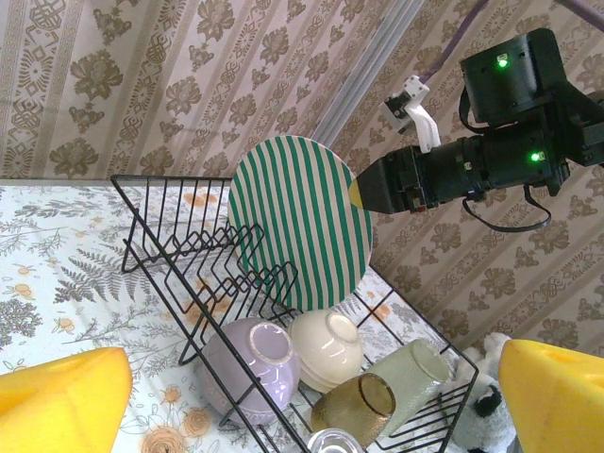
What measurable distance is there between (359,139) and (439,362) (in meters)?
0.616

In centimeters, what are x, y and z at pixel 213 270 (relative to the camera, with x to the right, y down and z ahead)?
(-14.1, 6.7, 56.5)

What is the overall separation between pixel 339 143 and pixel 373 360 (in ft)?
1.834

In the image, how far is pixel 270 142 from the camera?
1.672 feet

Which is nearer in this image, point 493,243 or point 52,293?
point 52,293

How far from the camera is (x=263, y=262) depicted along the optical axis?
0.575 m

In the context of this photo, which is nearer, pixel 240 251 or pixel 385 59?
pixel 240 251

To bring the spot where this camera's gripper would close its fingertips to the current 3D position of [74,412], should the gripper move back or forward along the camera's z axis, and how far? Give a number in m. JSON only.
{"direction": "back", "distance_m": 0.020}

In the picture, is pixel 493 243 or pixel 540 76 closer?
pixel 540 76

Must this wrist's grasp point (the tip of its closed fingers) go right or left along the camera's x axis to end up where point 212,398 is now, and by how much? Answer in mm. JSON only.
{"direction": "left", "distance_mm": 95}

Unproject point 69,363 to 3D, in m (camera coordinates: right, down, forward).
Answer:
(-0.053, 0.031, 0.082)

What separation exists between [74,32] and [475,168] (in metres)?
0.490

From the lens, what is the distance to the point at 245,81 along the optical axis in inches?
26.90

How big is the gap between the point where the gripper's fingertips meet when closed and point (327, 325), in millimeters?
383

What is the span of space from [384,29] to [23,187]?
76.6 cm

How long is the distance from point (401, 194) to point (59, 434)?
0.348 m

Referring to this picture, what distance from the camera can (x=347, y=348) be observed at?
0.457 m

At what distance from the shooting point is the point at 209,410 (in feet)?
1.288

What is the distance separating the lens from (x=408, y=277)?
878 mm

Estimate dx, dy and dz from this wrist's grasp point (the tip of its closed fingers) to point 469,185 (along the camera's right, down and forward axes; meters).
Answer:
(0.152, -0.073, 0.250)

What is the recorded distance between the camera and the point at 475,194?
0.351 meters

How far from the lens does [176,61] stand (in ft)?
1.849

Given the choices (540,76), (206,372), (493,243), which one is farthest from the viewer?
(493,243)

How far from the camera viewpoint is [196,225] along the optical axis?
0.632 meters

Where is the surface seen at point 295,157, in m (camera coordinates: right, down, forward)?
(-0.013, -0.093, 0.491)

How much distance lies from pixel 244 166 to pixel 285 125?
34.2cm

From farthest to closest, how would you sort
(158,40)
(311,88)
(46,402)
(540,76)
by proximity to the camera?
(311,88)
(158,40)
(540,76)
(46,402)
